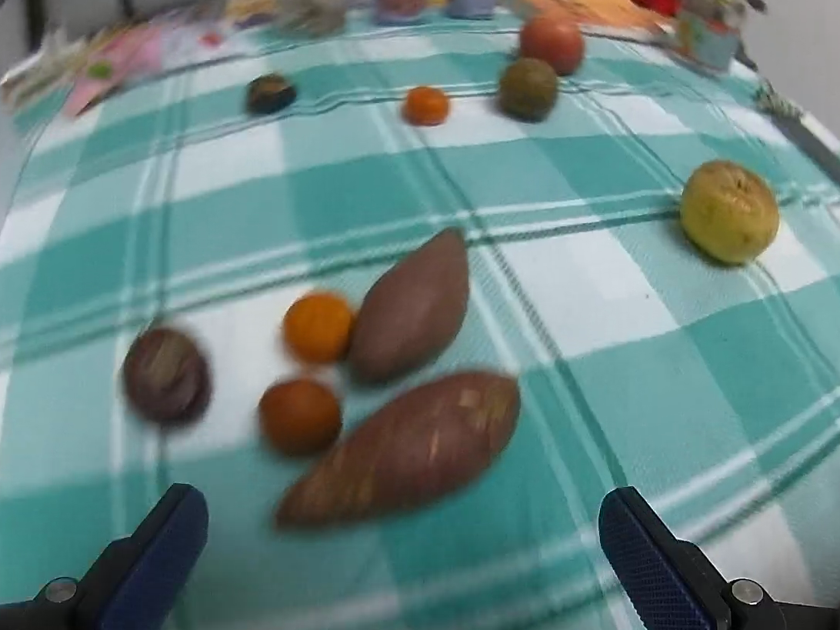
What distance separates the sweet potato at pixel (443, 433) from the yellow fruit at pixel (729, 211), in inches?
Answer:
Roughly 8.2 in.
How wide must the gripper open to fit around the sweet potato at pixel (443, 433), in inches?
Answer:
1.3 in, roughly.
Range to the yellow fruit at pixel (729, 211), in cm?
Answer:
About 20.9 cm from the camera.
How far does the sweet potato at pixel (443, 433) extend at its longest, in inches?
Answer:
I'd say 3.5 in.
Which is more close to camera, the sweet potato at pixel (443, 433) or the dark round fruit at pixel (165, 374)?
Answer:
The sweet potato sits closer.
